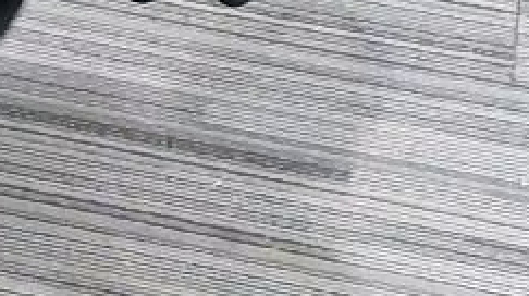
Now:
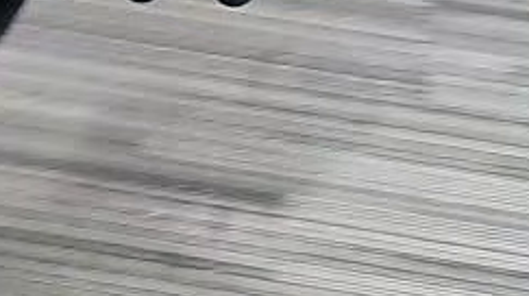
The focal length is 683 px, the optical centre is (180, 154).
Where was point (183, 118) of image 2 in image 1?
[245, 84]
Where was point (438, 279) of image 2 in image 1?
[512, 267]
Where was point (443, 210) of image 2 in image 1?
[520, 193]
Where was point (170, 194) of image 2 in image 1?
[229, 165]
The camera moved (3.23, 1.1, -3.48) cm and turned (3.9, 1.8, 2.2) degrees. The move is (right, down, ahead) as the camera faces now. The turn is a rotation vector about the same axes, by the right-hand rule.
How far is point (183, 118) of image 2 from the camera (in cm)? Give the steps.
In image 1: (245, 84)
Lens distortion: small
Corrected for the turn = (245, 84) rotated by (-3.9, -1.8, -2.2) degrees = (221, 129)
Shift in x = 221 - 183 = 38 px
Pixels from centre = 221 - 180 = 41 px
Depth = (focal length * move right - pixels from centre * move ahead) / shift = (683 * 3.23 - 41 * (-3.48)) / 38 = (2206.09 - (-142.68)) / 38 = 2348.77 / 38 = 61.8 cm
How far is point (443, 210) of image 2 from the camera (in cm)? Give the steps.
In image 1: (520, 193)
Lens distortion: small
Corrected for the turn = (520, 193) rotated by (-3.9, -1.8, -2.2) degrees = (498, 226)
Shift in x = 498 - 443 = 55 px
Pixels from centre = 498 - 180 = 318 px
Depth = (focal length * move right - pixels from centre * move ahead) / shift = (683 * 3.23 - 318 * (-3.48)) / 55 = (2206.09 - (-1106.64)) / 55 = 3312.73 / 55 = 60.2 cm
